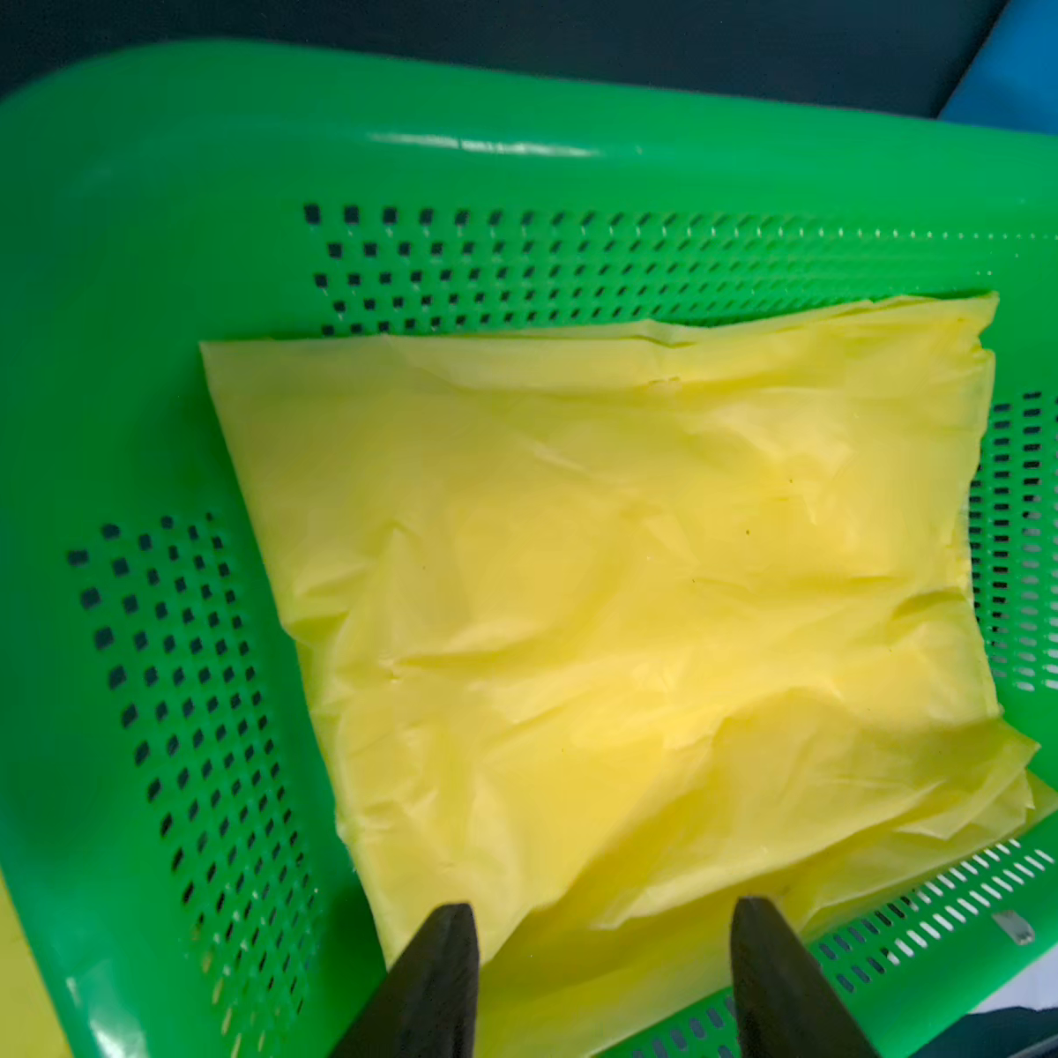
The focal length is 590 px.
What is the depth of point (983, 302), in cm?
23.6
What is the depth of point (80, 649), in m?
0.114
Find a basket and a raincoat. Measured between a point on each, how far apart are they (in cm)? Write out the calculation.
Basket: pixel (3, 413), depth ≈ 9.9 cm
Raincoat: pixel (644, 567), depth ≈ 19.8 cm
Offset across the image ≈ 11.7 cm
Depth offset = 19.8 − 9.9 = 9.9 cm
Distance = √(offset across the image² + depth offset²) = √(11.7² + 9.9²) = 15.3 cm
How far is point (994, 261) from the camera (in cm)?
21.8
